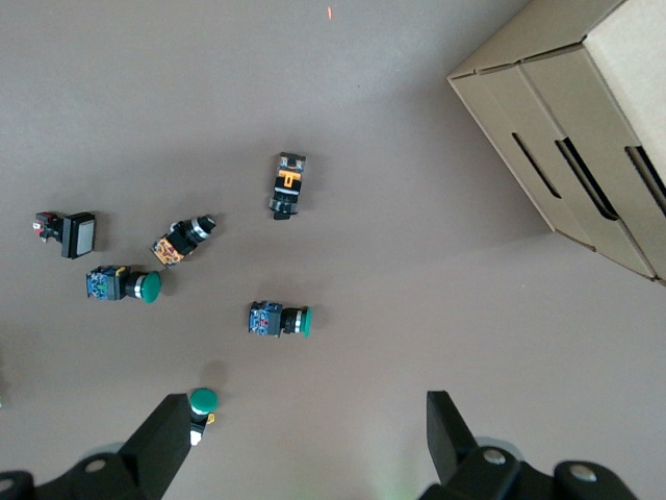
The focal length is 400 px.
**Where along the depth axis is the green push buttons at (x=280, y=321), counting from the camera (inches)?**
20.4 inches

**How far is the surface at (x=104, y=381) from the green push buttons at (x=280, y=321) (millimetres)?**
277 millimetres

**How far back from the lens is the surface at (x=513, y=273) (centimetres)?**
54.0 centimetres

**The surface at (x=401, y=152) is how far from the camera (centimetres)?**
48.2 centimetres

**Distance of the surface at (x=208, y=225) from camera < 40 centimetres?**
nope

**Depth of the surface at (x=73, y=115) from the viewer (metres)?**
0.452 metres

